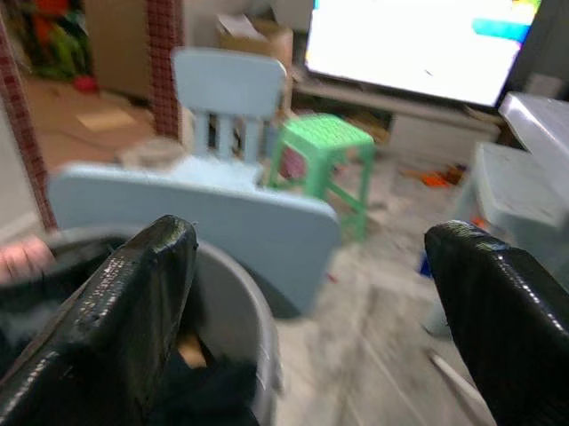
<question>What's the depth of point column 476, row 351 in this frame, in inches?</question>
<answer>3.1</answer>
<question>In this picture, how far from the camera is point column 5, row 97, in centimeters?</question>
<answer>102.9</answer>
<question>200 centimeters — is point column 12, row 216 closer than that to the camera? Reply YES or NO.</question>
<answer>YES</answer>
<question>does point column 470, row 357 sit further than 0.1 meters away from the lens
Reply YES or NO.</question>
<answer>NO</answer>
